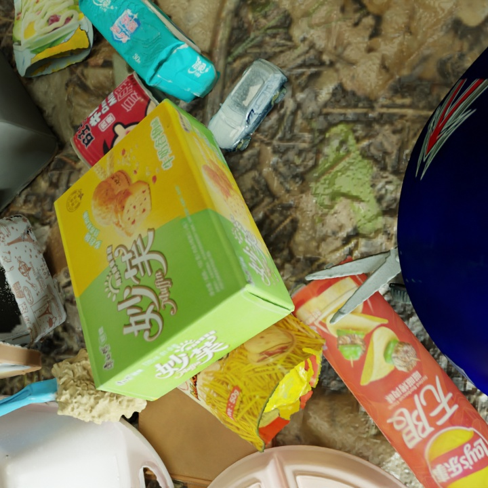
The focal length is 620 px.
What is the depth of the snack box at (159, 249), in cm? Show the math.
Opposite edges: (106, 154), (207, 367)
True size ≈ 20.2 cm
Size in pixels = √((207 - 106)² + (367 - 154)²) = 236 px
Distance from the camera = focal length × true size / size in pixels = 620 × 20.2 / 236 = 53.1 cm
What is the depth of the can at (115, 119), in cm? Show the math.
Opposite edges: (76, 153), (146, 87)
True size ≈ 9.4 cm
Size in pixels = √((146 - 76)² + (153 - 87)²) = 96 px
Distance from the camera = focal length × true size / size in pixels = 620 × 9.4 / 96 = 60.7 cm
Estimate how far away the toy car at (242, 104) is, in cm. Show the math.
Opposite edges: (277, 66), (219, 148)
True size ≈ 9.2 cm
Size in pixels = √((277 - 219)² + (148 - 66)²) = 100 px
Distance from the camera = focal length × true size / size in pixels = 620 × 9.2 / 100 = 57.0 cm
